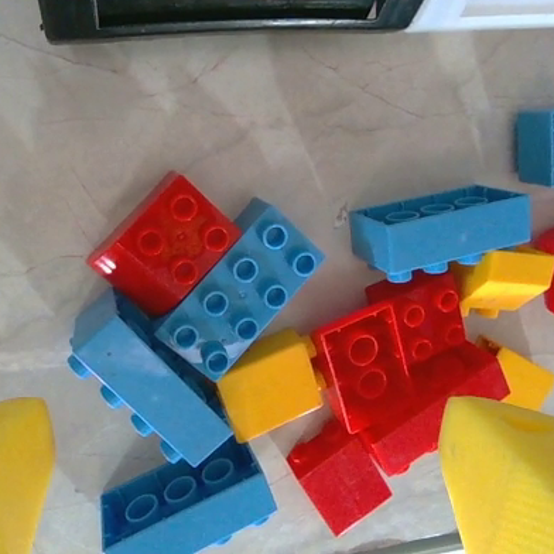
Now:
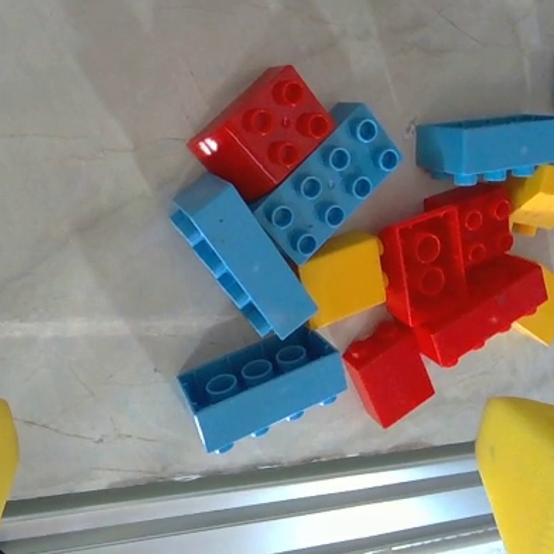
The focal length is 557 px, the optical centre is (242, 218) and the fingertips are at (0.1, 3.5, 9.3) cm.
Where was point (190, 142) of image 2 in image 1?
[88, 258]
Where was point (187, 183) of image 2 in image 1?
[91, 299]
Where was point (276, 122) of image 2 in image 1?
[171, 238]
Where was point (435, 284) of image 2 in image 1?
[376, 386]
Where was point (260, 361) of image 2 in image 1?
[185, 478]
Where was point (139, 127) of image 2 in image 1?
[31, 249]
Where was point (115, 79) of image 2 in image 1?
out of view
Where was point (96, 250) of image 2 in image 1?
out of view
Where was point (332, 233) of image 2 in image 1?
[250, 344]
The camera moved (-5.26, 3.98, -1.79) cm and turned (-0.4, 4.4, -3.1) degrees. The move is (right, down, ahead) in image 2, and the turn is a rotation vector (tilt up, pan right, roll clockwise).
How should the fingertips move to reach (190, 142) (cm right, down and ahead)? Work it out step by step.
Match in image 1: (88, 258)
Lens distortion: small
Corrected for the turn = (88, 258) rotated by (0.4, -4.4, 3.1) degrees = (39, 245)
Shift in x = 39 - 190 = -151 px
Pixels from centre = 39 - 242 = -203 px
Depth = (focal length * move right - pixels from centre * move ahead) / shift = (557 * (-5.26) - (-203) * (-1.79)) / (-151) = (-2929.82 - 363.37) / (-151) = -3293.19 / (-151) = 21.8 cm
Right of the camera = (x - centre x) * depth / focal length = (190 - 242) * 21.8 / 557 = -2.0 cm
Down from the camera = (y - centre y) * depth / focal length = (142 - 218) * 21.8 / 557 = -3.0 cm
From the fingertips = (right, down, depth) - fingertips = (-2.0, -3.0, 21.8) - (0.1, 3.5, 9.3) = (-2.1, -6.5, 12.5) cm
Between the fingers? no
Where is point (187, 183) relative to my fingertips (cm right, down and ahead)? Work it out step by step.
Match in image 1: (91, 299)
Lens distortion: small
Corrected for the turn = (91, 299) rotated by (0.4, -4.4, 3.1) degrees = (40, 287)
Shift in x = 40 - 187 = -147 px
Pixels from centre = 40 - 242 = -202 px
Depth = (focal length * move right - pixels from centre * move ahead) / shift = (557 * (-5.26) - (-202) * (-1.79)) / (-147) = (-2929.82 - 361.58) / (-147) = -3291.4 / (-147) = 22.4 cm
Right of the camera = (x - centre x) * depth / focal length = (187 - 242) * 22.4 / 557 = -2.2 cm
Down from the camera = (y - centre y) * depth / focal length = (183 - 218) * 22.4 / 557 = -1.4 cm
From the fingertips = (right, down, depth) - fingertips = (-2.2, -1.4, 22.4) - (0.1, 3.5, 9.3) = (-2.3, -4.9, 13.1) cm
Between the fingers? no
